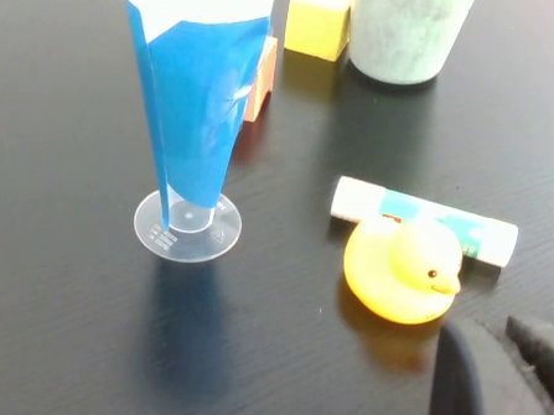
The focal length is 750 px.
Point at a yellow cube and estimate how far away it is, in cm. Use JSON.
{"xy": [319, 17], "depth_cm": 48.1}
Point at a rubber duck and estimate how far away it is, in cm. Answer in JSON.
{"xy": [400, 265], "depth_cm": 32.0}
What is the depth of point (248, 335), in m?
0.322
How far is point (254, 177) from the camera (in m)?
0.406
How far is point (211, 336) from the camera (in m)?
0.320
